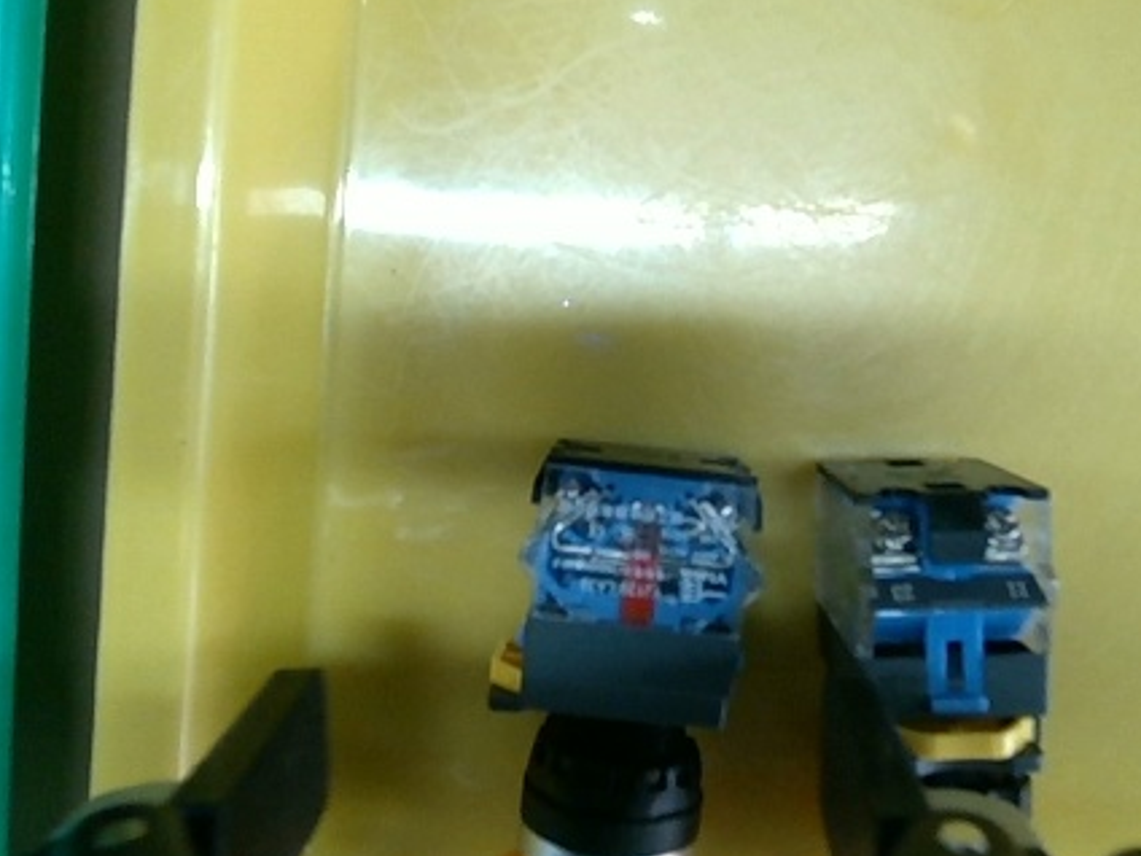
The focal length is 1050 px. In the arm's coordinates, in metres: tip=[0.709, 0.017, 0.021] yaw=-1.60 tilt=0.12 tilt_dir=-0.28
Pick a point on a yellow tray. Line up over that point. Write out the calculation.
Yellow tray: at (784, 79)
Spot straight below the gripper: (581, 717)
Error right in the image: about 0.036 m
Error up in the image: about 0.105 m
Image right, in the arm's axes = (cos(yaw), sin(yaw)) = (cos(-1.60), sin(-1.60)) = (-0.029, -1.000)
Image up, in the arm's axes = (-sin(yaw), cos(yaw)) = (1.000, -0.029)
Move = error right * image right + error up * image up = 0.036 * (-0.029, -1.000) + 0.105 * (1.000, -0.029) = (0.104, -0.039) m
Goal = tip + move = (0.709, 0.017) + (0.104, -0.039) = (0.813, -0.022) m
Length of the move = sqrt(0.104^2 + (-0.039)^2) = 0.111 m
Already lined up (within 0.02 m)? 0.111 >= 0.02, so no
